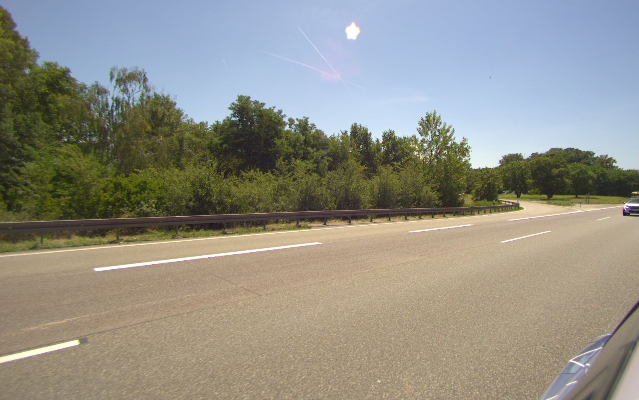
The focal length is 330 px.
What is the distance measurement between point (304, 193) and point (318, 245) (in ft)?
30.8

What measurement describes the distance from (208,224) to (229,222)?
3.16 ft

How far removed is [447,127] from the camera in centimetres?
3307

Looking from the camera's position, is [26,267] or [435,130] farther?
[435,130]

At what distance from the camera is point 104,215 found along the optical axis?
42.8 ft

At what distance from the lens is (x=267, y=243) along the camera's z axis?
10426 millimetres

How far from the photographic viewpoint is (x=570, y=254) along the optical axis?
8621 mm

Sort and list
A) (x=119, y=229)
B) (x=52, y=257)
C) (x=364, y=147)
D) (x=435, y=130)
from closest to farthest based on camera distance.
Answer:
1. (x=52, y=257)
2. (x=119, y=229)
3. (x=435, y=130)
4. (x=364, y=147)

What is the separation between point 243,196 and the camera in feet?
58.3

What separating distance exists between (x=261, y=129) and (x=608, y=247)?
32.0 meters

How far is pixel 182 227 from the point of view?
13.9 m

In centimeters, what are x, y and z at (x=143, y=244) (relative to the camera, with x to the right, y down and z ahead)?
(-536, 144, 1033)

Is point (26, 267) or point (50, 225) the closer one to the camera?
point (26, 267)

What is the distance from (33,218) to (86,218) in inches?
70.7

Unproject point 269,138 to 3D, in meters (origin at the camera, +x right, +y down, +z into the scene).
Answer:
(-5.24, -6.29, 37.52)

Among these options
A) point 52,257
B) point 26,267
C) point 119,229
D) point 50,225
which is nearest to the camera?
point 26,267

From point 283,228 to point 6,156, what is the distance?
29.6 m

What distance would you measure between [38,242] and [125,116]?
1750 centimetres

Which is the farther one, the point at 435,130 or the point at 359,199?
the point at 435,130

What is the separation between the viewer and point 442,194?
30.6 m

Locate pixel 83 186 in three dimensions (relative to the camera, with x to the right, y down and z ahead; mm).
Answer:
(-9185, -368, 13073)

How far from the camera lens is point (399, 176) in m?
27.2

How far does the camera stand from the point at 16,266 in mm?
6994
